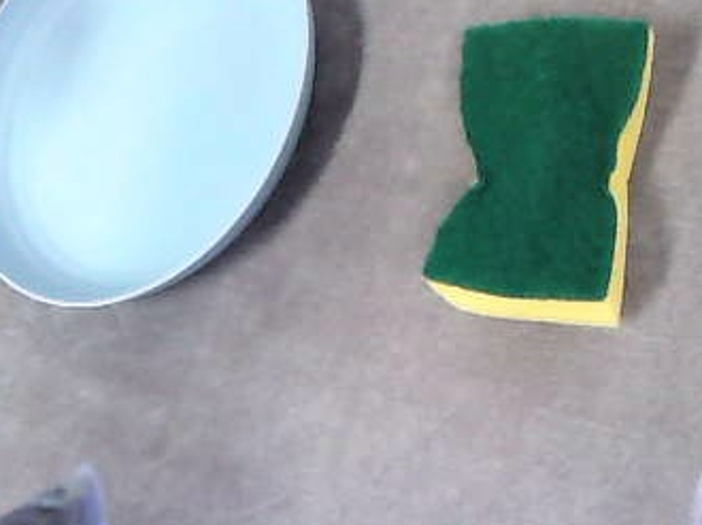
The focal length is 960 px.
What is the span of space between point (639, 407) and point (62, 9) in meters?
0.344

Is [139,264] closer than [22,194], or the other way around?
[139,264]

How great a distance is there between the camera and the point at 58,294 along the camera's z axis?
42.6cm

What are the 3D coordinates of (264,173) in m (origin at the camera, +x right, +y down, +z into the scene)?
(-0.034, -0.036, 0.390)

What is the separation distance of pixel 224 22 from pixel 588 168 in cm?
20.3

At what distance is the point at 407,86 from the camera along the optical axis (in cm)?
39.8

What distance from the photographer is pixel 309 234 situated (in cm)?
40.3

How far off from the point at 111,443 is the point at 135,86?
0.550 ft

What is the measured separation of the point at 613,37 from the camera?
32.1cm

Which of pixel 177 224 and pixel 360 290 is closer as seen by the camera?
pixel 360 290

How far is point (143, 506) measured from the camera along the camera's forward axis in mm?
405

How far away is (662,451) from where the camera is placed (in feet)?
1.018

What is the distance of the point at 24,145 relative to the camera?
48.7cm

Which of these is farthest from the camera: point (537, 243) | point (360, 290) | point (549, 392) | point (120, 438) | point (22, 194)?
point (22, 194)

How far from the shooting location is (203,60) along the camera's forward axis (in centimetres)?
44.8

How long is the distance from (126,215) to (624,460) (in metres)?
0.249

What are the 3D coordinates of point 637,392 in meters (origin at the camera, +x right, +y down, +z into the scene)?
(0.097, 0.044, 0.320)

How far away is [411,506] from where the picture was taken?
34.8 cm

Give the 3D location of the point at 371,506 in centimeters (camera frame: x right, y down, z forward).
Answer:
(0.8, 9.2, 35.6)

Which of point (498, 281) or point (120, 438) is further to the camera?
point (120, 438)

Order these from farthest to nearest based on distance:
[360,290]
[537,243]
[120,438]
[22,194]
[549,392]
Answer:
[22,194]
[120,438]
[360,290]
[549,392]
[537,243]

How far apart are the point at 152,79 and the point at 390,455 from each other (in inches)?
8.55

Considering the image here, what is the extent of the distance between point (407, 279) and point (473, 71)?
8.3 centimetres
